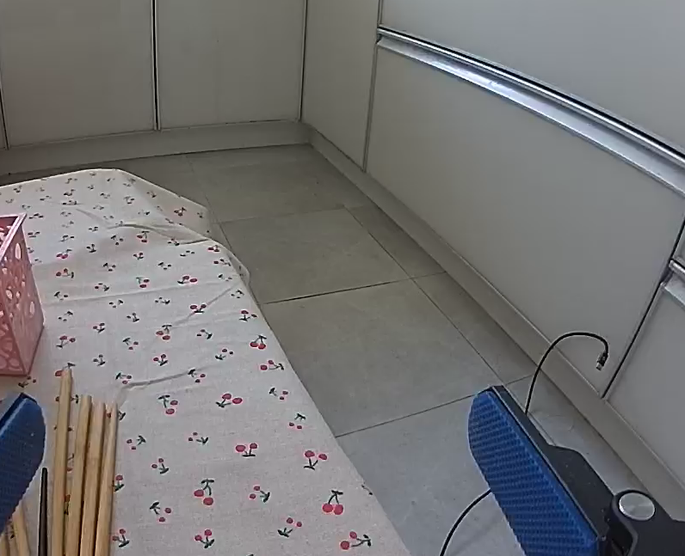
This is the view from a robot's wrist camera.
Query: distance from camera to the spot at [480, 357]? In cm, please. Answer in JSON.
Result: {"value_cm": 83.1}
Query: So which is further, the spot at [538, 119] or the spot at [40, 399]? Answer in JSON.
Result: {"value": "spot at [538, 119]"}
Query: Identify the one closer to the camera: the spot at [459, 253] or the spot at [663, 493]. Answer in JSON.
Result: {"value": "spot at [663, 493]"}
Query: How much distance lies between the spot at [459, 253] and the spot at [557, 131], point to point? In cm, please. Answer in JSON.
Result: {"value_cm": 31.3}
